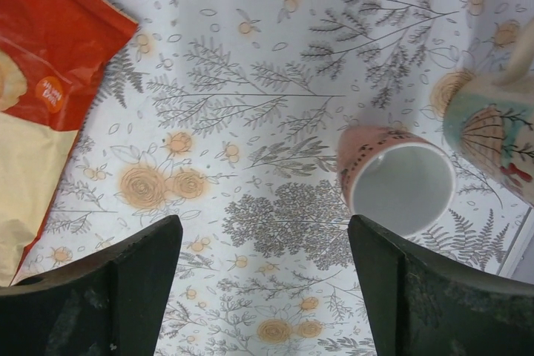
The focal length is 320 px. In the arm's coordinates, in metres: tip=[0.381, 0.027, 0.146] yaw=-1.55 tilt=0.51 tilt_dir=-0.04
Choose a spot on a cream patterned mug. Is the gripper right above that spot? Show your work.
Cream patterned mug: at (520, 142)
Going straight down, the gripper lands at: (261, 145)
Error right in the picture ≈ 0.151 m
Error up in the picture ≈ 0.024 m
Picture right, in the arm's axes = (cos(yaw), sin(yaw)) = (cos(-1.55), sin(-1.55)) = (0.021, -1.000)
Picture up, in the arm's axes = (-sin(yaw), cos(yaw)) = (1.000, 0.021)
Move = error right × picture right + error up × picture up = 0.151 × (0.021, -1.000) + 0.024 × (1.000, 0.021) = (0.027, -0.150) m
Goal = tip + move = (0.381, 0.027) + (0.027, -0.150) = (0.408, -0.123) m
Length of the move = √(0.027² + (-0.150)²) = 0.152 m
Lined up (within 0.02 m)? 0.152 ≥ 0.02, so no
